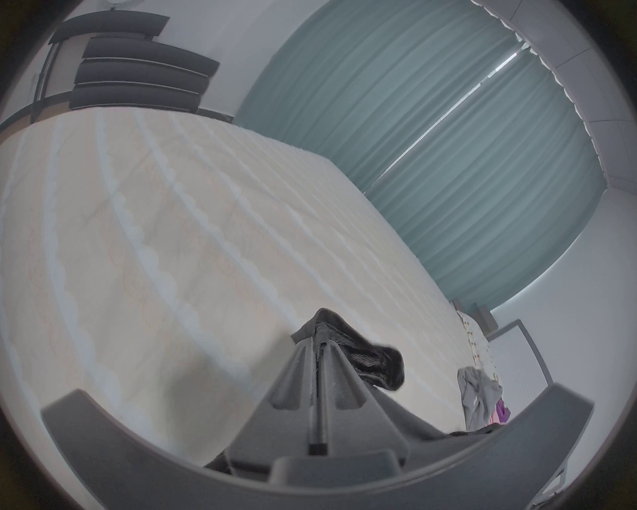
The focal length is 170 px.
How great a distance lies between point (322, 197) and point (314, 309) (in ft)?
1.152

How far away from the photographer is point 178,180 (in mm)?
168

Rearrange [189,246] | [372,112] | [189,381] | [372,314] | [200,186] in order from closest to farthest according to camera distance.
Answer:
[189,381] < [189,246] < [200,186] < [372,314] < [372,112]

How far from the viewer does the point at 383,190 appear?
1273 mm

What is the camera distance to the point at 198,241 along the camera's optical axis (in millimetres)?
149

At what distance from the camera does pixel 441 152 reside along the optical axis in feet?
3.252

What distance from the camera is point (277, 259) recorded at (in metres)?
0.210

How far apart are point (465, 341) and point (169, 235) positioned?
1.301 metres

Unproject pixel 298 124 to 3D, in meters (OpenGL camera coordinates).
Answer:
(-0.174, 1.176, -1.312)

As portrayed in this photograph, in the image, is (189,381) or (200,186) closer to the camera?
(189,381)

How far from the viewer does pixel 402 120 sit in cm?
100.9

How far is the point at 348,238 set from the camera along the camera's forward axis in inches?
16.07

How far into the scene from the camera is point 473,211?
40.86 inches

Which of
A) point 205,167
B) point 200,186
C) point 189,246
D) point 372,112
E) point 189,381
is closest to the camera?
point 189,381

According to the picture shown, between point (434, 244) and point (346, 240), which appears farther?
point (434, 244)

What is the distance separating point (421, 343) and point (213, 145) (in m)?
0.617

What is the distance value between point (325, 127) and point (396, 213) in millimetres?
935

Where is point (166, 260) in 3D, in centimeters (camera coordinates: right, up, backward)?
(-12.9, -0.5, -11.7)

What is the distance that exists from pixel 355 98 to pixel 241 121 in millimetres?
1229

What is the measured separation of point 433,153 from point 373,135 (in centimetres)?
48.5

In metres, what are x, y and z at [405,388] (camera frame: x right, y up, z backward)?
(0.139, -0.213, -0.211)

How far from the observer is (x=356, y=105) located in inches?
42.78

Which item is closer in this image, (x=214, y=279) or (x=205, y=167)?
(x=214, y=279)
